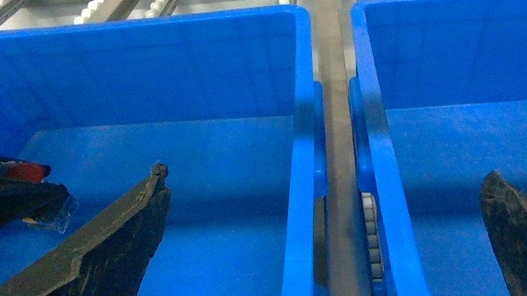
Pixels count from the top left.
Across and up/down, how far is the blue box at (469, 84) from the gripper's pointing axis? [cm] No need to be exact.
right by 21 cm, down by 14 cm
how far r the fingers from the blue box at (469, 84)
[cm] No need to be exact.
43 cm
